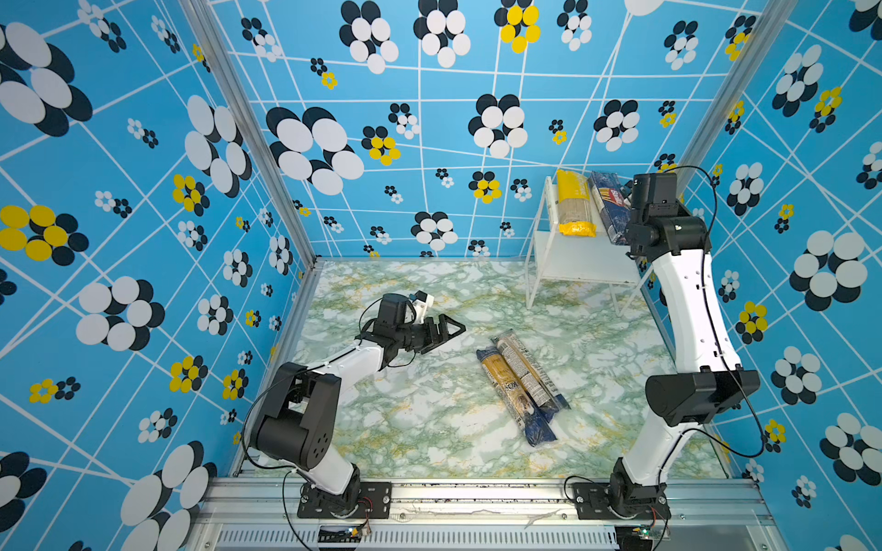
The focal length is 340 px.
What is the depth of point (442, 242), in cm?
121.6
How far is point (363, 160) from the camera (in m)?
0.981
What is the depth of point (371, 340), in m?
0.682
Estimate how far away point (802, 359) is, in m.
0.672
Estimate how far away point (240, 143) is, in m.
0.875
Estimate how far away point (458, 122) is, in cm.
90.0
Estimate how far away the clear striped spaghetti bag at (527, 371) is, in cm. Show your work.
Actual span ≈ 25.1 cm
Edges: (497, 334), (557, 408)
Span in the image = √((557 - 497)² + (408 - 334)²) = 95 px
Distance = focal length · actual span / span in the image = 340 · 25.1 / 95 = 89.8 cm
